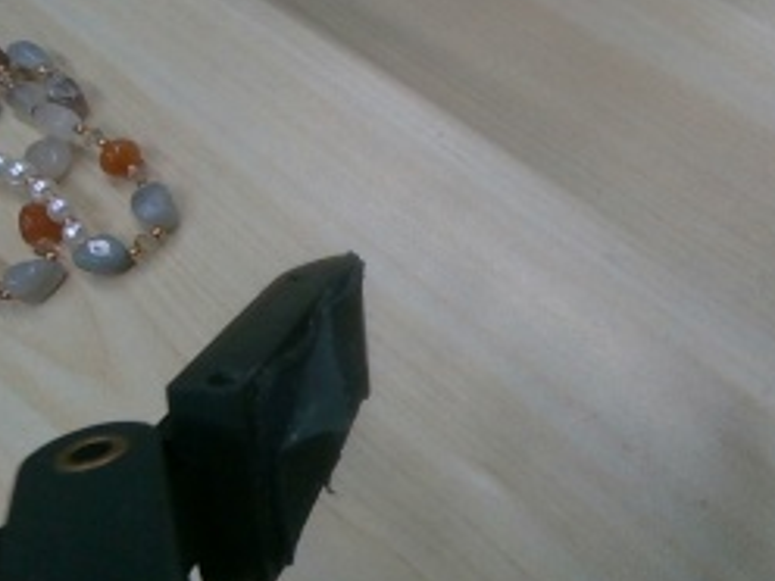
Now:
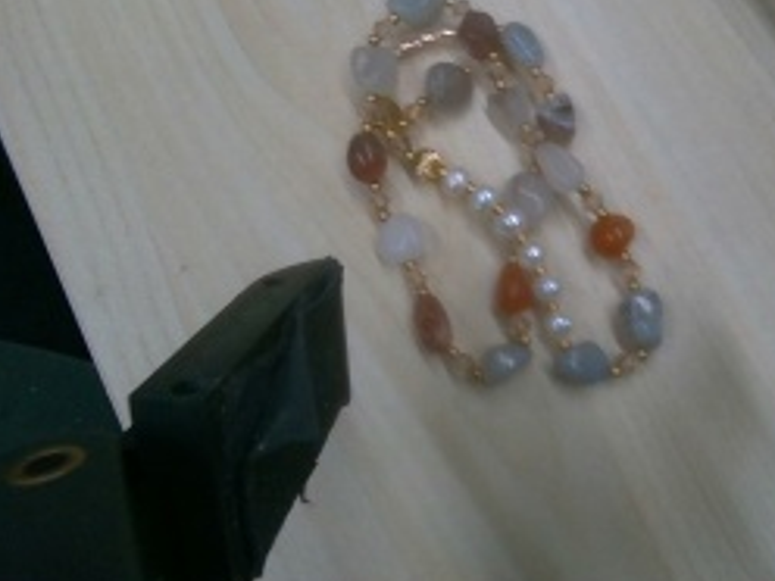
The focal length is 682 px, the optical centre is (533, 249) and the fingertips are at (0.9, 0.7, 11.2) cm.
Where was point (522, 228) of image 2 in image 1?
[32, 174]
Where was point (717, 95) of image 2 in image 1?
[208, 42]
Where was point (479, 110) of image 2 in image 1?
[8, 116]
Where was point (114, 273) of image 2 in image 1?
out of view
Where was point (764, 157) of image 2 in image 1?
[255, 69]
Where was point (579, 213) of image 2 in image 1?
[91, 152]
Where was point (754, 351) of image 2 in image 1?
[267, 201]
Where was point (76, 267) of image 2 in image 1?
out of view
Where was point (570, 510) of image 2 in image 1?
[117, 377]
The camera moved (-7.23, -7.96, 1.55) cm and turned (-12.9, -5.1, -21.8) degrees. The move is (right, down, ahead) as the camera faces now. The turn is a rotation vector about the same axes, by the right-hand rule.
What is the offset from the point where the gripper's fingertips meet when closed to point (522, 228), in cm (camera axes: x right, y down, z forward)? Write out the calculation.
Same point in image 1: (32, 174)
Lens distortion: small
Without the rotation = (32, 174) rotated by (12.9, 5.1, 21.8) degrees = (176, -154)
Shift in y = -154 − 228 = -382 px
Pixels from centre = -154 − 249 = -403 px
Depth = (focal length × move down − pixels from centre × move ahead) ÷ shift = (682 × (-7.96) − (-403) × 1.55) ÷ (-382) = (-5428.72 − (-624.65)) ÷ (-382) = -4804.07 ÷ (-382) = 12.6 cm
Right of the camera = (x − centre x) × depth ÷ focal length = (522 − 533) × 12.6 ÷ 682 = -0.2 cm
Down from the camera = (y − centre y) × depth ÷ focal length = (228 − 249) × 12.6 ÷ 682 = -0.4 cm
Offset = (right, down, depth) − fingertips = (-0.2, -0.4, 12.6) − (0.9, 0.7, 11.2) = (-1.1, -1.1, 1.4) cm
Is that point where the fingertips would close? no
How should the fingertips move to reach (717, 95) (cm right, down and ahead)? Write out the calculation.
Same point in image 1: (208, 42)
Lens distortion: small
Without the rotation = (208, 42) rotated by (12.9, 5.1, 21.8) degrees = (382, -236)
Shift in x = 382 − 717 = -335 px
Pixels from centre = 382 − 533 = -151 px
Depth = (focal length × move right − pixels from centre × move ahead) ÷ shift = (682 × (-7.23) − (-151) × 1.55) ÷ (-335) = (-4930.86 − (-234.05)) ÷ (-335) = -4696.81 ÷ (-335) = 14.0 cm
Right of the camera = (x − centre x) × depth ÷ focal length = (717 − 533) × 14.0 ÷ 682 = 3.8 cm
Down from the camera = (y − centre y) × depth ÷ focal length = (95 − 249) × 14.0 ÷ 682 = -3.2 cm
Offset = (right, down, depth) − fingertips = (3.8, -3.2, 14.0) − (0.9, 0.7, 11.2) = (2.9, -3.9, 2.8) cm
Is that point where the fingertips would close? no
